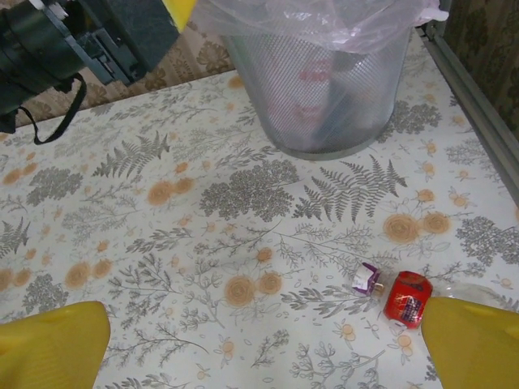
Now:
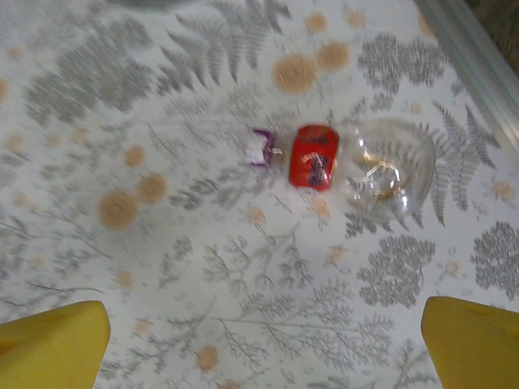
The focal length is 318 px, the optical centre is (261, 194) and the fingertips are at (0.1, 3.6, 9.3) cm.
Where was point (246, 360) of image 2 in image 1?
out of view
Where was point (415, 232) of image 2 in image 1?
out of view
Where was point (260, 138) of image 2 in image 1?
[368, 270]
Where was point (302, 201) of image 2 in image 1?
[390, 332]
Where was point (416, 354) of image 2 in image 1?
out of view
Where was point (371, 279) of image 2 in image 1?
out of view
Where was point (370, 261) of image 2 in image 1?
out of view
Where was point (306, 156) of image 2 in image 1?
[403, 296]
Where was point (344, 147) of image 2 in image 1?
[435, 297]
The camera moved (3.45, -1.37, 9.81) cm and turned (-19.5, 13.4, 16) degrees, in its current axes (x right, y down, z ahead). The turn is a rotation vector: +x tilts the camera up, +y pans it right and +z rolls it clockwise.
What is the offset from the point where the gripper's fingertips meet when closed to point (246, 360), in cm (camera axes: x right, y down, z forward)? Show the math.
Match in image 1: out of view, so can't triangulate
Estimated depth ≈ 27.5 cm
Right of the camera ≈ -1.4 cm
Down from the camera ≈ 14.5 cm
From the fingertips = (right, down, depth) - fingertips = (-1.4, 14.5, 27.5) - (0.1, 3.6, 9.3) = (-1.5, 10.9, 18.2) cm
Between the fingers? no
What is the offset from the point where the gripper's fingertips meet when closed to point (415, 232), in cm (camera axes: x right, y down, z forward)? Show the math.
Match in image 1: out of view, so can't triangulate
Estimated depth ≈ 27.3 cm
Right of the camera ≈ 13.3 cm
Down from the camera ≈ 3.4 cm
From the fingertips = (right, down, depth) - fingertips = (13.3, 3.4, 27.3) - (0.1, 3.6, 9.3) = (13.2, -0.2, 18.0) cm
Between the fingers? no
